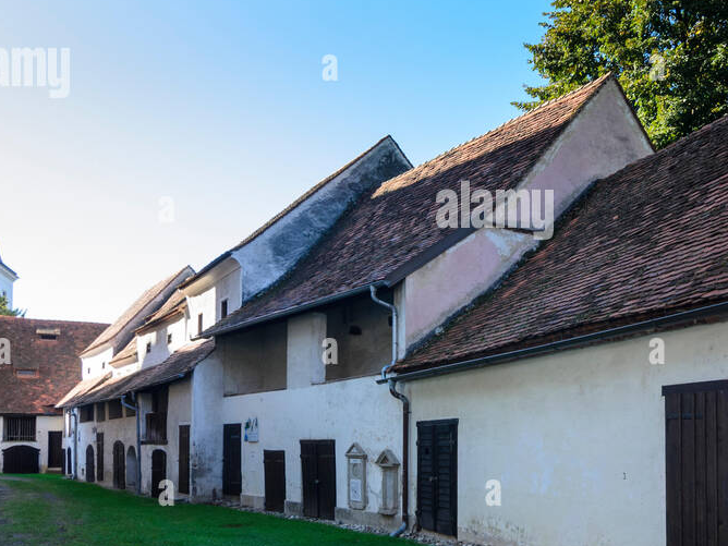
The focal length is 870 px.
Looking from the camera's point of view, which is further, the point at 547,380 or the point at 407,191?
the point at 407,191

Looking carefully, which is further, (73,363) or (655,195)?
(73,363)

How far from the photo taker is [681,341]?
9341 mm

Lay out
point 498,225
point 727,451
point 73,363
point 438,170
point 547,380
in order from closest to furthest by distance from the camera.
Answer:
point 727,451
point 547,380
point 498,225
point 438,170
point 73,363

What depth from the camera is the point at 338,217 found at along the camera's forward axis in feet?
84.8

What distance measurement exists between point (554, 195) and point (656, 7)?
10.0 meters

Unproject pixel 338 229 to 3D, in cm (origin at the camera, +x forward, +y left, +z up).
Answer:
(2516, 67, 125)

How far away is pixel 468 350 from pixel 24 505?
1498 cm

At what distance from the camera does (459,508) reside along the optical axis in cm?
1421

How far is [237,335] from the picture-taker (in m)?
25.1

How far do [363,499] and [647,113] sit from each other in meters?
13.7

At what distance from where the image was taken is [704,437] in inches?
347

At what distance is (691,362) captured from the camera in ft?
30.1

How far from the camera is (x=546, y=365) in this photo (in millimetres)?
11980

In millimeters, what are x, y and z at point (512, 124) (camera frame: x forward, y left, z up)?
(19740, -3438, 3423)

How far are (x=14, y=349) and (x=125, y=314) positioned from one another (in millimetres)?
8476

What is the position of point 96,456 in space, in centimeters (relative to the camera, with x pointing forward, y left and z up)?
(4037, 1149, -800)

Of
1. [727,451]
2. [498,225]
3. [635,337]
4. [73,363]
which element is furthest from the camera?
[73,363]

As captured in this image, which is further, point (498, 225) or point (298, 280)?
point (298, 280)

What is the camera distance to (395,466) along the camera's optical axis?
53.1ft

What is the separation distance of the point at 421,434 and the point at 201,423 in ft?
37.0

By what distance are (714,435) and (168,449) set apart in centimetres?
2240

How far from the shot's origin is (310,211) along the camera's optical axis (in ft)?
83.9
